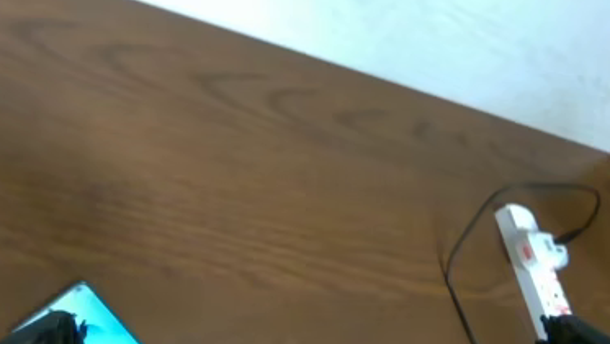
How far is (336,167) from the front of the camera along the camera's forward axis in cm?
66.1

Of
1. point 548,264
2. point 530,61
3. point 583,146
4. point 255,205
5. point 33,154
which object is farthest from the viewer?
point 583,146

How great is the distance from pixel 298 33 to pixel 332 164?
0.19 metres

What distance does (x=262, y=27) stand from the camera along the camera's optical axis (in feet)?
2.29

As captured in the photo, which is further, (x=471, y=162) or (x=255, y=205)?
(x=471, y=162)

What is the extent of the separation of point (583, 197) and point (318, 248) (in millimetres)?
595

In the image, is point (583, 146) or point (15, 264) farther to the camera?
point (583, 146)

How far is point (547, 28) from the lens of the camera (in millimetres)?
767

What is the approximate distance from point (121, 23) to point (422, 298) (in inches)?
18.52

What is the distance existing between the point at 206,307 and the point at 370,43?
0.44 m

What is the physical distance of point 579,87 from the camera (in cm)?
89.4

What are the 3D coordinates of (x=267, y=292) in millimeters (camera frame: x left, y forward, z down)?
(36, 521, 117)

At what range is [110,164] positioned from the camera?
1.666ft

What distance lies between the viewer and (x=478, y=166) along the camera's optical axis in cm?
82.1

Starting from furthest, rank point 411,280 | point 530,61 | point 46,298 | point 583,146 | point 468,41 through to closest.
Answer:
point 583,146 > point 530,61 > point 468,41 > point 411,280 > point 46,298

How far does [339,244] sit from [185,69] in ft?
0.88

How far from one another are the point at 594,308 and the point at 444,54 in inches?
17.05

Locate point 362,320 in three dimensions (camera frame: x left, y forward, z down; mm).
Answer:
(-60, 561, 155)

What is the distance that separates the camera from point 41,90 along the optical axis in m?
0.51

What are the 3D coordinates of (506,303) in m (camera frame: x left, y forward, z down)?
(-0.259, 0.685, 0.170)

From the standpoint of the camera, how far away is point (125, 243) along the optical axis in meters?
0.48

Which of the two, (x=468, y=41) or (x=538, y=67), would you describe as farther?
(x=538, y=67)

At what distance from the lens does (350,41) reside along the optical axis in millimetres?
741
